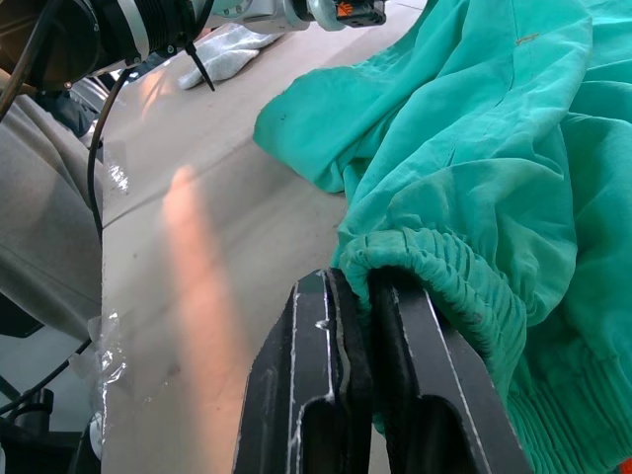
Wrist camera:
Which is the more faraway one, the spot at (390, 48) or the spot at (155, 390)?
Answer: The spot at (390, 48)
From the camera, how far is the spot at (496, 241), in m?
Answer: ~0.097 metres
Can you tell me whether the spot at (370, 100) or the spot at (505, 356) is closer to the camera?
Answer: The spot at (505, 356)
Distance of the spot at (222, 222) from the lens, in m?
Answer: ~0.287 metres
